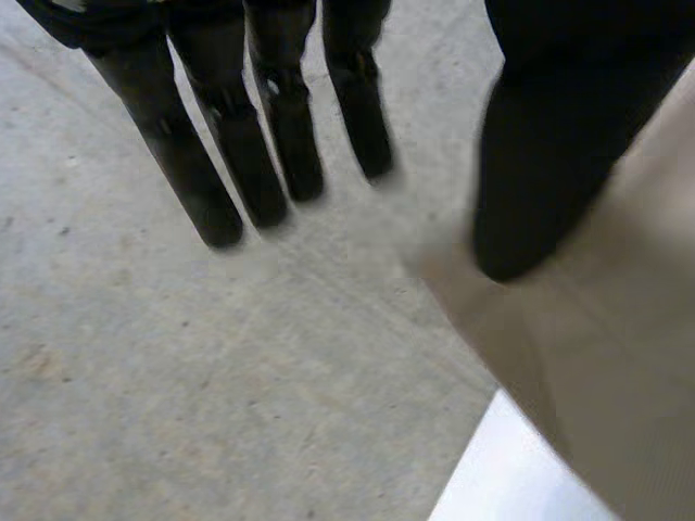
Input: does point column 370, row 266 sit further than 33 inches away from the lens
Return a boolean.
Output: false
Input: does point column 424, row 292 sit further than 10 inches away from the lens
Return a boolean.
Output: true
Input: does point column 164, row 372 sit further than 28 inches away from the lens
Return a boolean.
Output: false
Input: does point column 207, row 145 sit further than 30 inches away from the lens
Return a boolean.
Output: false
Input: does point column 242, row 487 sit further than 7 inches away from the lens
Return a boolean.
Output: true
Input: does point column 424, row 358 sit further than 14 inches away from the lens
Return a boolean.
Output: true
